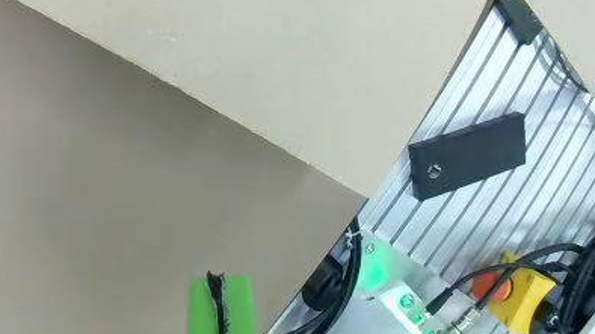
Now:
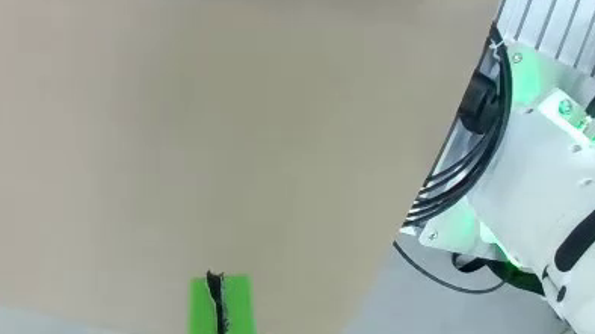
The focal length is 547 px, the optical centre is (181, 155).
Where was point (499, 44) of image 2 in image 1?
[355, 234]
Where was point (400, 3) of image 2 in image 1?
[271, 187]
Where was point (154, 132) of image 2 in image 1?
[17, 244]
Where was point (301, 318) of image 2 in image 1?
out of view
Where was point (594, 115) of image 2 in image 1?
[433, 312]
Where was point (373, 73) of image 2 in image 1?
[230, 242]
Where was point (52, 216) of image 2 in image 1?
out of view
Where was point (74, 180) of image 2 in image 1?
out of view
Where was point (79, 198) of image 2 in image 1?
out of view
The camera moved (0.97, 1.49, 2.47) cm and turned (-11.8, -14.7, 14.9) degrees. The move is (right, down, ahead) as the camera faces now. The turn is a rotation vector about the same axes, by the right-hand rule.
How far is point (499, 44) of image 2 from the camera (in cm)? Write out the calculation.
Same point in image 1: (355, 234)
Lens distortion: too large to triangulate
Depth by eye ≈ 43.9 cm
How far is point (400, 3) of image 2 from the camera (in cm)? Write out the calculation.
Same point in image 1: (271, 187)
Lens distortion: too large to triangulate
Depth by eye ≈ 31.6 cm
